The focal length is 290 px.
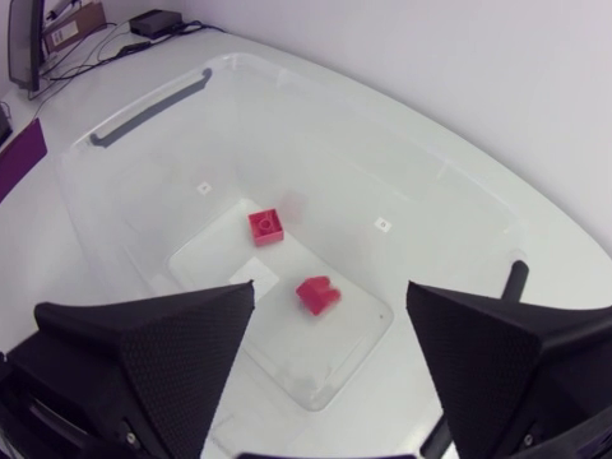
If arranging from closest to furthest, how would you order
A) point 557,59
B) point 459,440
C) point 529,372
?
point 529,372, point 459,440, point 557,59

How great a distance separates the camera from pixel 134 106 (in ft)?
0.61

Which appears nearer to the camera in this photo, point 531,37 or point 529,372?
point 529,372

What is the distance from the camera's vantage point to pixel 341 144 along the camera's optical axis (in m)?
0.21

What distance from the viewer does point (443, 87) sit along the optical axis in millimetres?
420

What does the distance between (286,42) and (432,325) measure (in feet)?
2.25

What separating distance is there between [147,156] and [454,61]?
18.13 inches

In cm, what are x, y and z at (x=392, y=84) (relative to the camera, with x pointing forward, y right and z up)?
(48.9, 16.1, 27.7)

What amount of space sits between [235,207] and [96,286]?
0.682ft

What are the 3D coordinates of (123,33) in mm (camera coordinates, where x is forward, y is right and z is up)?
(745, -721, 716)

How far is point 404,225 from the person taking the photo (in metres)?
0.20

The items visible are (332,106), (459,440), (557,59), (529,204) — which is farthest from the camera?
(529,204)

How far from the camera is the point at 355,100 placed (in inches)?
18.93

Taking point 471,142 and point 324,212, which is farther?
point 471,142

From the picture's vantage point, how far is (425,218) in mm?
188

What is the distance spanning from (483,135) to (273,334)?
0.47 metres

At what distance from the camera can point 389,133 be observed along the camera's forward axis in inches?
6.85

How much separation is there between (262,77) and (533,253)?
0.42 m

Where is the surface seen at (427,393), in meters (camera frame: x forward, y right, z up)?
(0.240, 0.117, -0.167)

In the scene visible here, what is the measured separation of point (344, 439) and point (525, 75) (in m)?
0.53

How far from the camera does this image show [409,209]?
0.19 metres

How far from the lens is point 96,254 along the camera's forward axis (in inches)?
11.96

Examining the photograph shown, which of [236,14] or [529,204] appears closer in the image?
[529,204]
